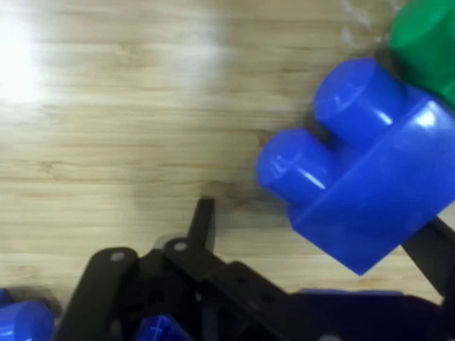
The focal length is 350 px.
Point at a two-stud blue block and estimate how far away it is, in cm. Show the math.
Pixel: (366, 185)
Opposite edges: (300, 234), (433, 98)
Span in the image = √((433 − 300)² + (234 − 98)²) = 190 px
Real span ≈ 6.1 cm
Depth = focal length × real span / span in the image = 350 × 6.1 / 190 = 11.2 cm
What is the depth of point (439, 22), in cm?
9.6
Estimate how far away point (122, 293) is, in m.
0.092
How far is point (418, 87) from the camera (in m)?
0.117
